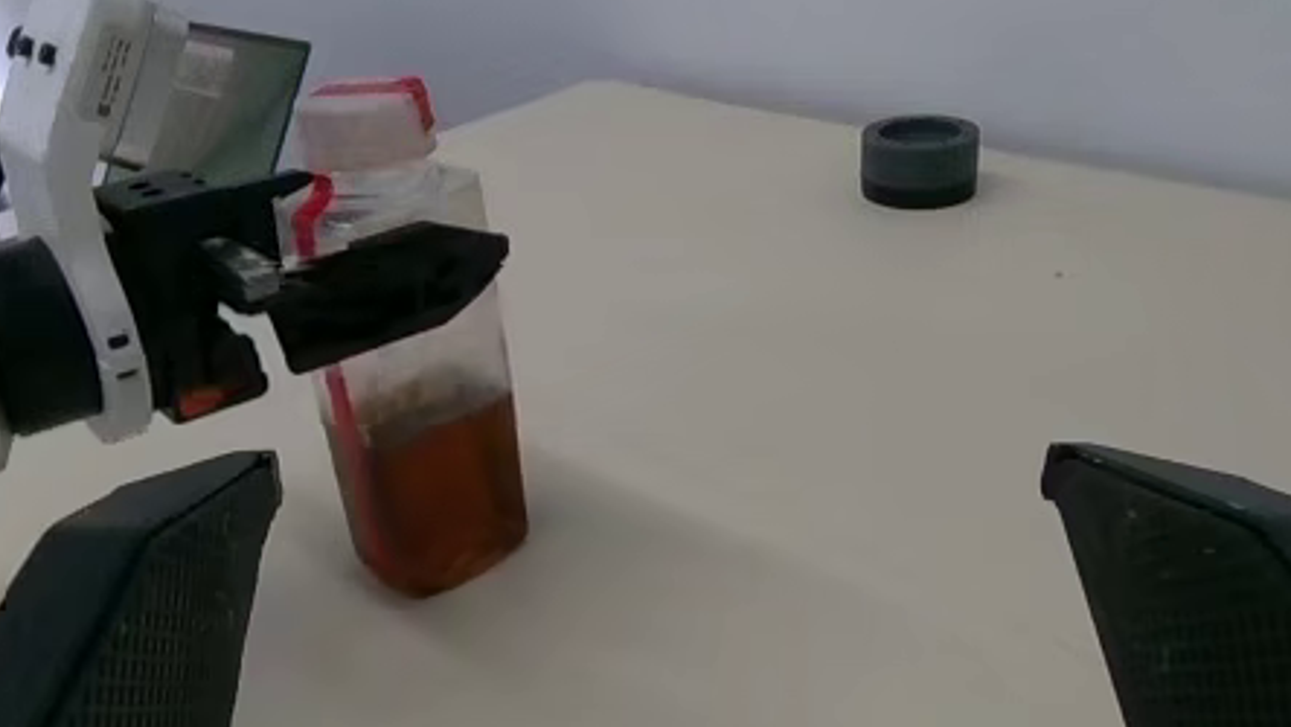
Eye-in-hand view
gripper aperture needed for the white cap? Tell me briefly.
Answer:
A grasp on the white cap requires a jaw opening of about 2.3 cm.
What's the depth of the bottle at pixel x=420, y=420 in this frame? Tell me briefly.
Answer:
The camera is separated from the bottle at pixel x=420, y=420 by 34.2 cm.
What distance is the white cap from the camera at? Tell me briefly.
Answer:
Measured from the camera, the white cap is 30.1 cm away.
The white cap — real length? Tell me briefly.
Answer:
The longest side of the white cap is approximately 3.5 cm.
